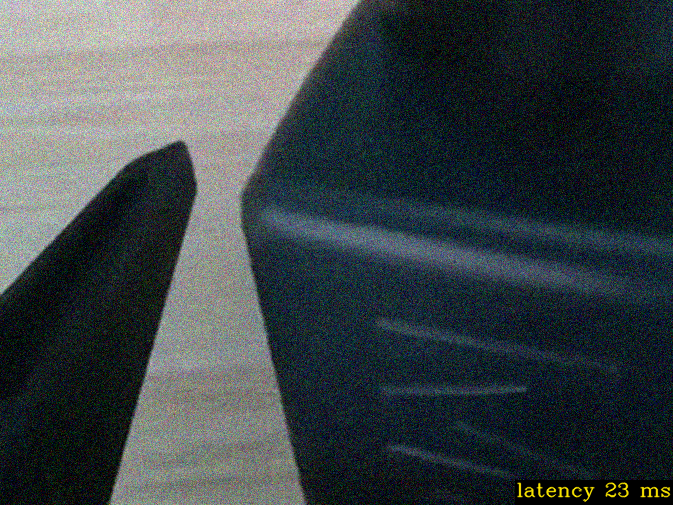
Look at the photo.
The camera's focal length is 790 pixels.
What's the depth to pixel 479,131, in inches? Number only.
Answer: 2.3
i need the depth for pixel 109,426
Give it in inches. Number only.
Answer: 3.6
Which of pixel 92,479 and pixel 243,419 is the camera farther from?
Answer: pixel 243,419
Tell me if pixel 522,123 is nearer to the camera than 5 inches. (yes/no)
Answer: Yes
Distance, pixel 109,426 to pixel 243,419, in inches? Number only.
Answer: 2.5
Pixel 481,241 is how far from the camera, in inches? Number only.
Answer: 2.1
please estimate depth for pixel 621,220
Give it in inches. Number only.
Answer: 2.1
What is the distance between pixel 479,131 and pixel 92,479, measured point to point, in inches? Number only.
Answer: 2.2
